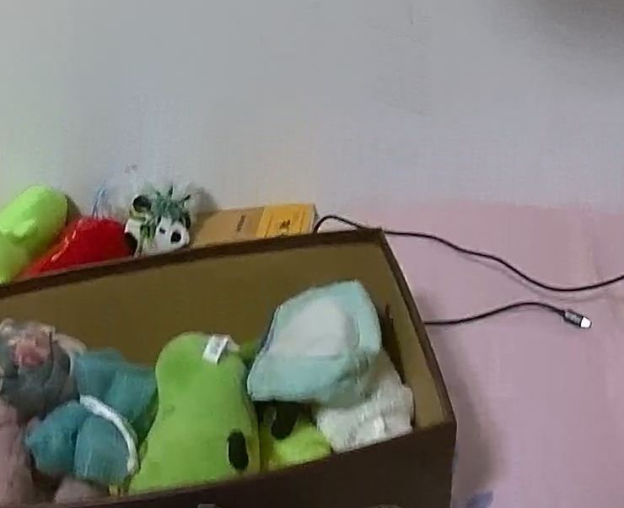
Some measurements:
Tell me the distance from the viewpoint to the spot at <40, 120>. 664 millimetres
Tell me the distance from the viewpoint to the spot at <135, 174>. 643 millimetres
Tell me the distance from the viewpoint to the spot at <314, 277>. 455 millimetres
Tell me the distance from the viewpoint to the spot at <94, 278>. 437 millimetres
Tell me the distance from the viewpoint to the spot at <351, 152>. 663 millimetres
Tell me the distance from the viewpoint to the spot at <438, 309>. 535 millimetres
